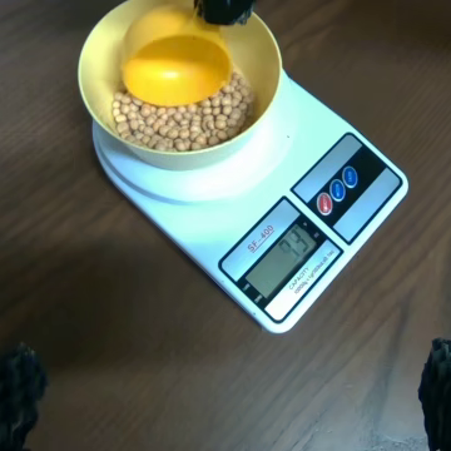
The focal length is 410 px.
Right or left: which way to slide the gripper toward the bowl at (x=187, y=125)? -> Left
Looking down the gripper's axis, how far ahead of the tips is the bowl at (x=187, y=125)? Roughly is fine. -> 19cm
